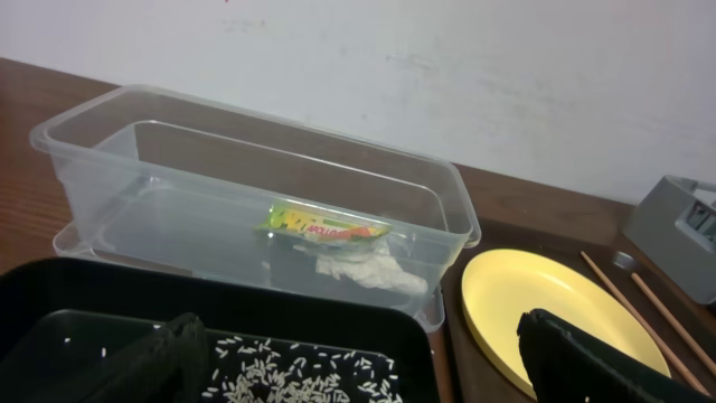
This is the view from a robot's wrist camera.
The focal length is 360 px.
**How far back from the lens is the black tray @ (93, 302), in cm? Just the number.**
24

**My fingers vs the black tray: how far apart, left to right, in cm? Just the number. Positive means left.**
18

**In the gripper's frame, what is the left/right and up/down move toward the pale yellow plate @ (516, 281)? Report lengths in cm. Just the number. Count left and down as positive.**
[-17, 17]

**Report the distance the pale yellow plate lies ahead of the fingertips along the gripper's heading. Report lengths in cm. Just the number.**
24

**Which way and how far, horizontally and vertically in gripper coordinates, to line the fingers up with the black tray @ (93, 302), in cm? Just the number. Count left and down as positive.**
[18, 10]

